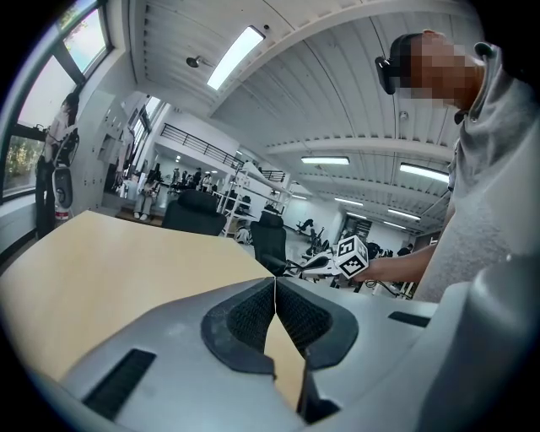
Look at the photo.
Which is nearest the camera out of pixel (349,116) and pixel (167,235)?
Pixel (167,235)

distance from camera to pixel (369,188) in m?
3.28 metres

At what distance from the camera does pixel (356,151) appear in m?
2.28 metres

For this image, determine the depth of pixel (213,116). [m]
2.47 metres

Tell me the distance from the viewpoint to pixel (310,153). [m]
3.02 metres

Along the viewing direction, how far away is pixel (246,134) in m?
3.20 metres

